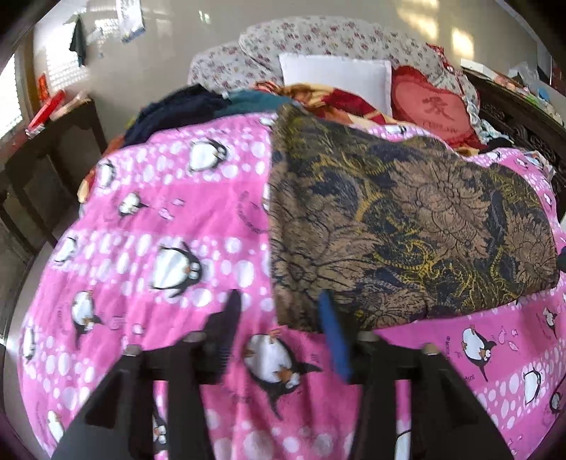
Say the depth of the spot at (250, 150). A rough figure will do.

~23 centimeters

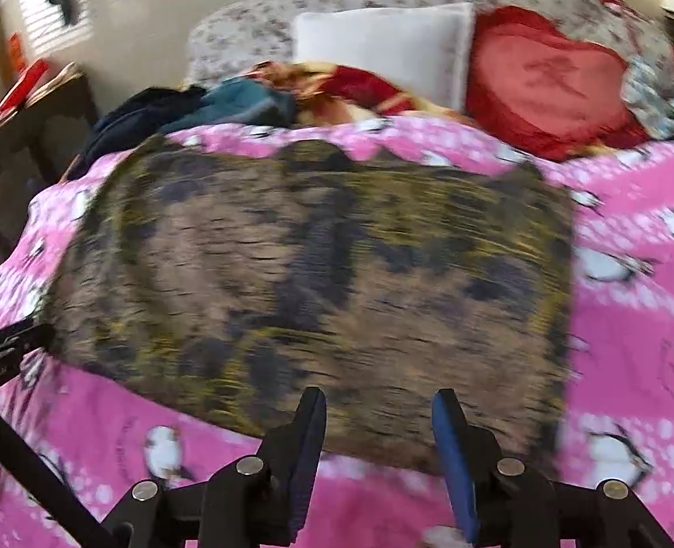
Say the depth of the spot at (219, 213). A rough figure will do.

~26 centimeters

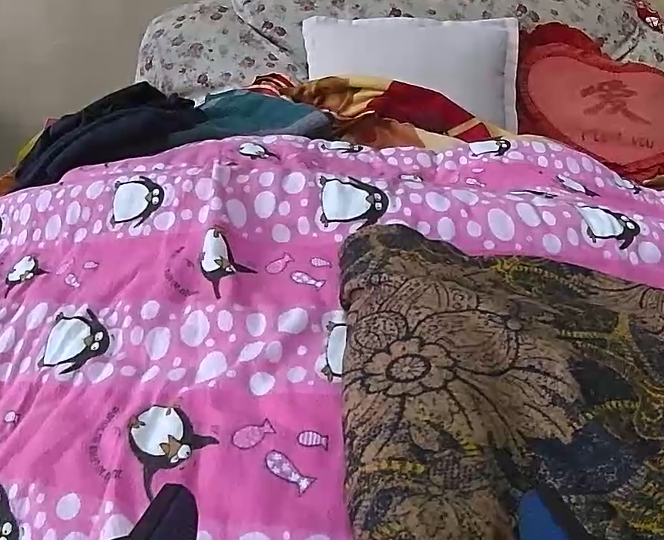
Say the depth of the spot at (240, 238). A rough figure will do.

~33 centimeters

